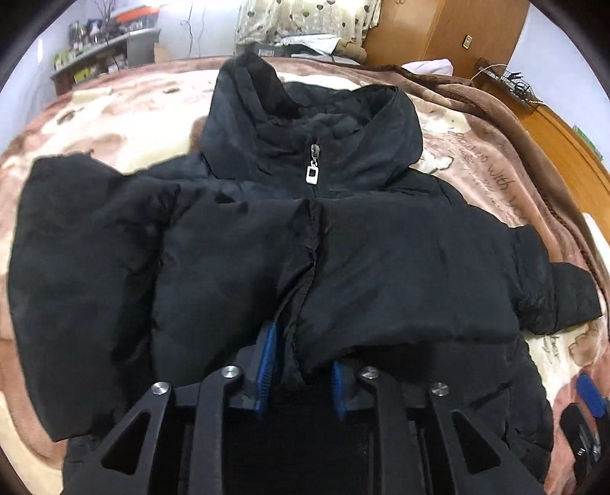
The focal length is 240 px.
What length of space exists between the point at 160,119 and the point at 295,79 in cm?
40.2

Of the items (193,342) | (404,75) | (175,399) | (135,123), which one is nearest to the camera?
(175,399)

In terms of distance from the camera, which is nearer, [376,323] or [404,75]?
[376,323]

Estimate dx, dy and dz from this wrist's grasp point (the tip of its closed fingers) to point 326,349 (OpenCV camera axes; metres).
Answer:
(0.010, 0.000, -0.035)

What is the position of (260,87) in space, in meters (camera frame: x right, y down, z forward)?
(-0.053, -0.228, 0.234)

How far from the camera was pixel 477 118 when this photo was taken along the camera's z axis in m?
0.44

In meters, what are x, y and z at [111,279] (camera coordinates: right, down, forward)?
(-0.096, 0.006, 0.090)

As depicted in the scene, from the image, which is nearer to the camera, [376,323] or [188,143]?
[376,323]

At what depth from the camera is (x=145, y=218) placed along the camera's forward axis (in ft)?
0.35

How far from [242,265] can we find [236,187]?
0.08 m

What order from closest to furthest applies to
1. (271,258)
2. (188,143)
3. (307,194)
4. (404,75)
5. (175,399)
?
(175,399) < (271,258) < (307,194) < (188,143) < (404,75)

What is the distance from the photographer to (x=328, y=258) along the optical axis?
0.403 feet

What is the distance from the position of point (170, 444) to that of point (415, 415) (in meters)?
0.08

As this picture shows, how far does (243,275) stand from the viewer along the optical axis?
11.1 centimetres

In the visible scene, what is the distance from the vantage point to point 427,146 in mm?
398

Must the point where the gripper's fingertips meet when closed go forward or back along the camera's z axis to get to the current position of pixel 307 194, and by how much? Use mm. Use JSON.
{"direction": "forward", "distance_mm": 69}

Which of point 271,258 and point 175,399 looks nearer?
point 175,399

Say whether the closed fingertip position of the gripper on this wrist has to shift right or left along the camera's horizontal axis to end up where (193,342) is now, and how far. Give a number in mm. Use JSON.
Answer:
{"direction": "left", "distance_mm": 50}

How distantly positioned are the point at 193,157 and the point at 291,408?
231mm

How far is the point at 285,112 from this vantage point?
0.918ft

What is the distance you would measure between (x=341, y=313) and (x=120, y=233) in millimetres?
121

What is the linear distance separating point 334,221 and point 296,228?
23 millimetres

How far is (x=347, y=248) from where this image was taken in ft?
0.41

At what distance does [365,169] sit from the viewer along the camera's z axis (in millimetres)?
223

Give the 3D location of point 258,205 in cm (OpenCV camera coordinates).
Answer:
(-2.5, -3.5, 13.0)

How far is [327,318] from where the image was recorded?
4.17 inches

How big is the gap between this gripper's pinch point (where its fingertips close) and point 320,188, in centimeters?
13.2
